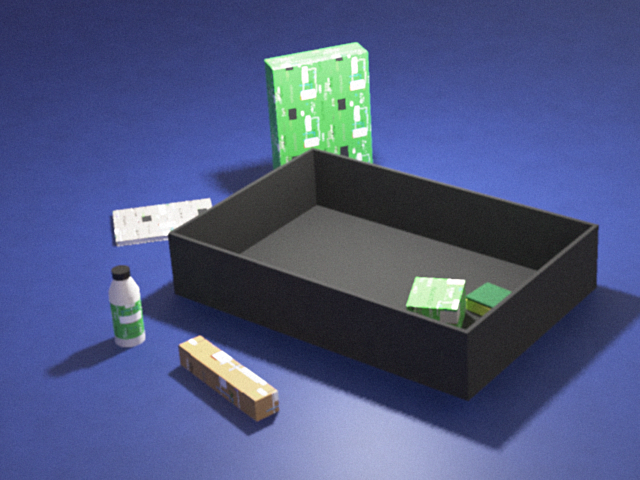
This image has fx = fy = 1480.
The distance separating the box at x=319, y=103 and the bottle at x=125, y=308 is roughly 0.60m.
From the camera, the box at x=319, y=103 is more distant than point x=411, y=371 by 0.47m.
The range from the camera to the bottle at x=125, y=308 is 2.38m.
